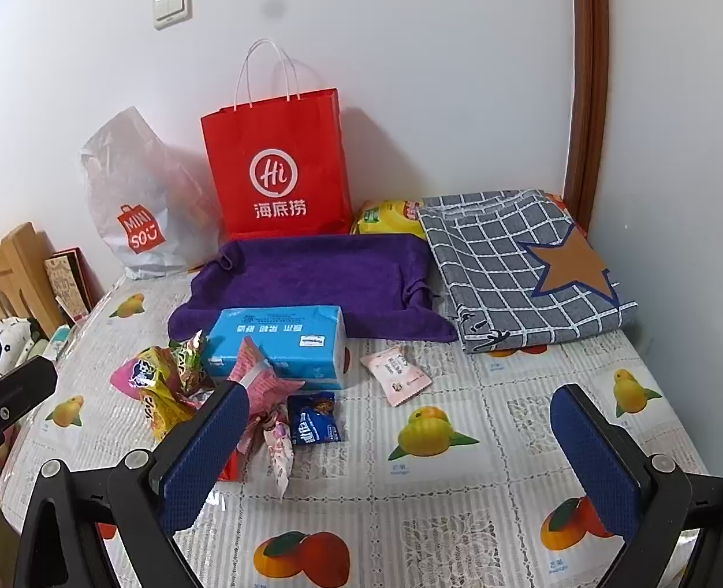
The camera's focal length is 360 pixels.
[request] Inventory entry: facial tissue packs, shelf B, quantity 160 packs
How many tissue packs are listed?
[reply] 160 packs
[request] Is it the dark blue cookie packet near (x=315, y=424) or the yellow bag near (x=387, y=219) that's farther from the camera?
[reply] yellow bag
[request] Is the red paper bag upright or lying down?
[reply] Upright
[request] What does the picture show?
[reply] A robot gripper faces a table with a fruit-patterned cover, holding shopping bags, a purple cloth, a blue tissue pack, wrapped snacks and a folded checked fabric.
